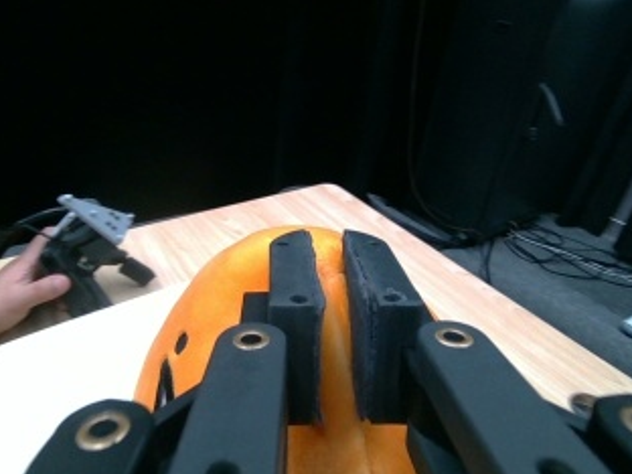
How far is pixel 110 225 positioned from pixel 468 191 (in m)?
1.579

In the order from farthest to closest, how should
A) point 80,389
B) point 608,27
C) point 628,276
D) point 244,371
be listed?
1. point 628,276
2. point 608,27
3. point 80,389
4. point 244,371

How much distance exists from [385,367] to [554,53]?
1.740 meters

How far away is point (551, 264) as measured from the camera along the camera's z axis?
196.5 centimetres

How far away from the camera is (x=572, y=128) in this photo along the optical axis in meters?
1.902

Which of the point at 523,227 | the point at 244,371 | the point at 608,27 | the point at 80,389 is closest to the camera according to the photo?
the point at 244,371

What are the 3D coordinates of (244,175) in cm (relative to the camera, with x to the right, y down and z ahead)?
(-27.8, -23.8, 168.3)

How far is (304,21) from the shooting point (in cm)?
151.2

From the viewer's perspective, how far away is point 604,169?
2.102 metres

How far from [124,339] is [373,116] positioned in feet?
5.166

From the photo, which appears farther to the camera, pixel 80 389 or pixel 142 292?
pixel 142 292

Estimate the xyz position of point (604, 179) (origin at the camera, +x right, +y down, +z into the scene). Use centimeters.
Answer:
(133.0, -26.7, 211.3)

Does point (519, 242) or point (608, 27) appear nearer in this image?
point (608, 27)

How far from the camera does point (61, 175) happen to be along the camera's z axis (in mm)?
1284

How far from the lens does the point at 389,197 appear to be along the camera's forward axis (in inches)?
77.04

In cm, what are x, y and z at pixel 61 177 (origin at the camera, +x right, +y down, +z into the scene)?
(-77.4, -18.2, 128.7)

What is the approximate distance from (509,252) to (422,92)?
83.0 cm

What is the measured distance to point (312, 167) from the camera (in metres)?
1.873

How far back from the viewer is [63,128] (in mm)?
1221

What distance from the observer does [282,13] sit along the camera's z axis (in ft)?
4.745

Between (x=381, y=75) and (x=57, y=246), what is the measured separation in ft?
4.786

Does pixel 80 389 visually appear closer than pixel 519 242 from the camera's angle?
Yes

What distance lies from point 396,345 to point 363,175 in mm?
1854
